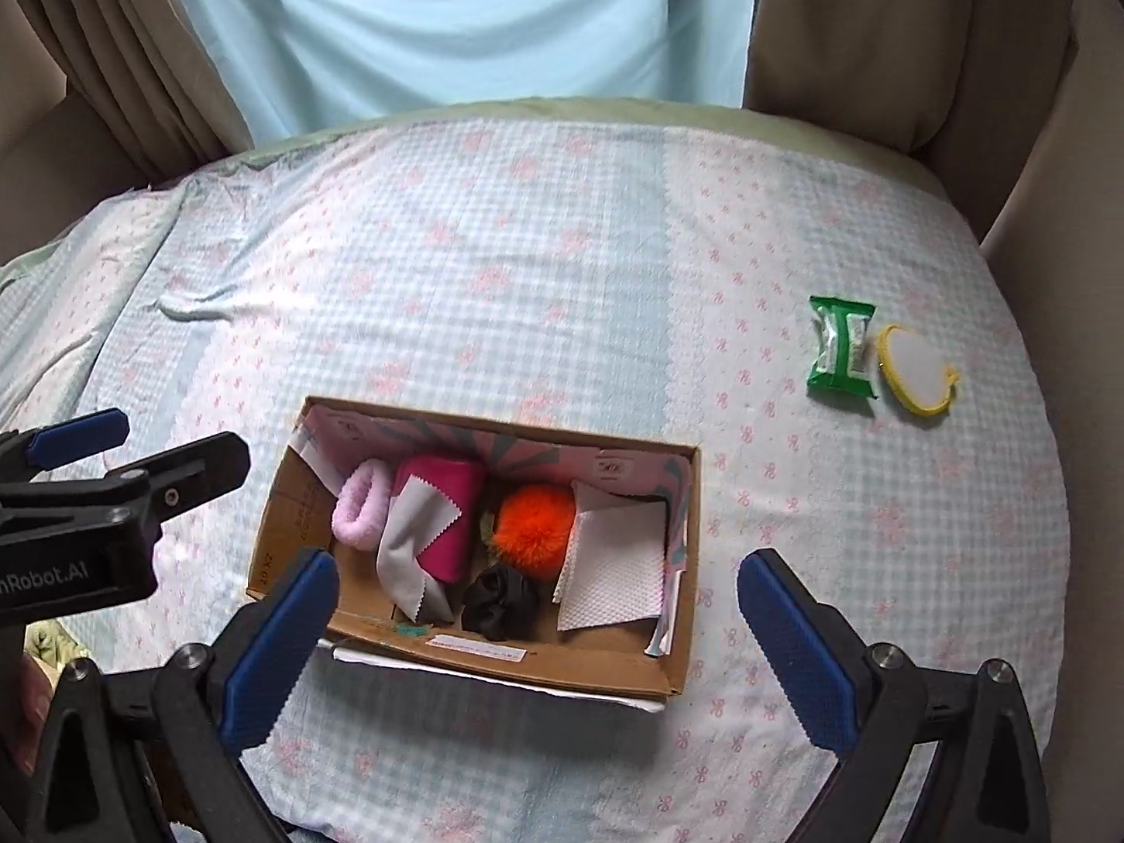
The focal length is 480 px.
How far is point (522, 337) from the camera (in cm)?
49.1
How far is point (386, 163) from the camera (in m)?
0.670
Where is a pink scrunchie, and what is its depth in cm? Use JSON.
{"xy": [359, 510], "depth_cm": 38.4}
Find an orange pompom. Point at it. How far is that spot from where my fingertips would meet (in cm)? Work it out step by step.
Where the fingertips would meet: pixel (537, 550), depth ≈ 12.9 cm
Orange pompom: pixel (534, 517), depth ≈ 34.9 cm
Forward = object depth - fingertip depth = 34.9 - 12.9 = 22.0 cm
Right of the fingertips ≈ -0.1 cm
Down from the fingertips ≈ 3.7 cm
Total distance = √(forward² + right² + down²) = √(22.0² + (-0.1)² + 3.7²) = 22.3 cm
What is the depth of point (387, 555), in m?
0.339
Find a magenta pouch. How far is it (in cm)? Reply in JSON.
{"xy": [461, 483], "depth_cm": 36.5}
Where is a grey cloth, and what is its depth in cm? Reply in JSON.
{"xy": [406, 548], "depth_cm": 34.6}
